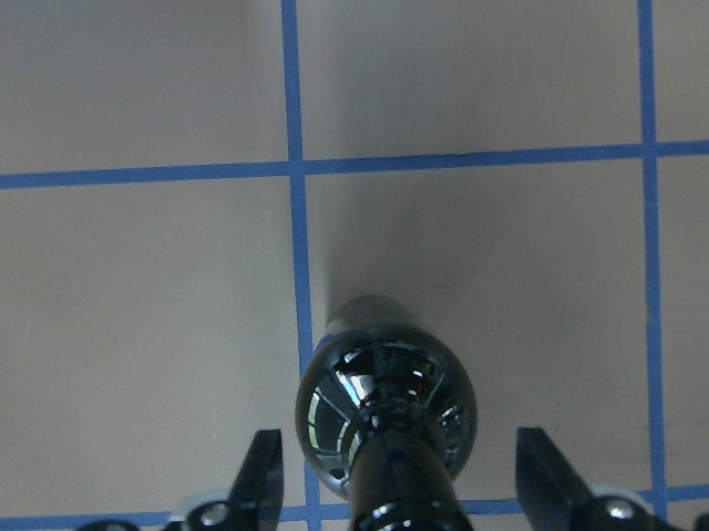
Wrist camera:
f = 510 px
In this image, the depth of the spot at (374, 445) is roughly 15.0 cm.
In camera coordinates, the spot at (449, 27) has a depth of 34.3 cm.
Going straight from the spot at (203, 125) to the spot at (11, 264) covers 16.3 cm.
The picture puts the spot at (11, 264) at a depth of 34.9 cm.
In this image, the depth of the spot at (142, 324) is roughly 35.1 cm.
